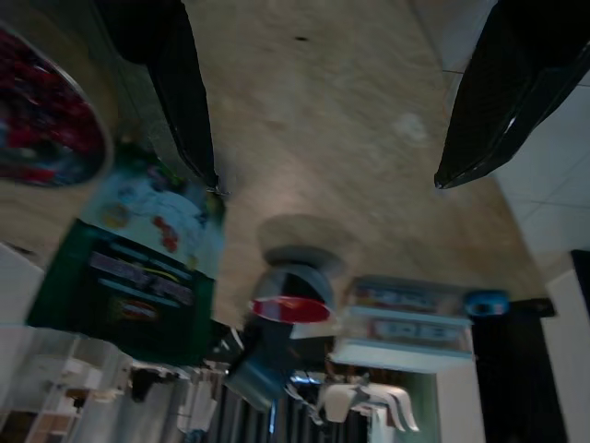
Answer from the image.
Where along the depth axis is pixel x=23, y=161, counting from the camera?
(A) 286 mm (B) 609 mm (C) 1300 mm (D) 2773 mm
(A)
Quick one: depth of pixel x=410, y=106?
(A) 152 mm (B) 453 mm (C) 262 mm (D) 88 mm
(C)
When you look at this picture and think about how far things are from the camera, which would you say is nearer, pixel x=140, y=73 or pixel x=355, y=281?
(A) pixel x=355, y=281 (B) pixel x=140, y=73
(B)
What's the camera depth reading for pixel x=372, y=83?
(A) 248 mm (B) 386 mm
(A)
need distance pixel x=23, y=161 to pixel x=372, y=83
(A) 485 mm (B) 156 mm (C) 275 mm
(C)
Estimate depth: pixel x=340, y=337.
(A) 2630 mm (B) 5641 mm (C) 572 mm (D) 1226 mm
(C)
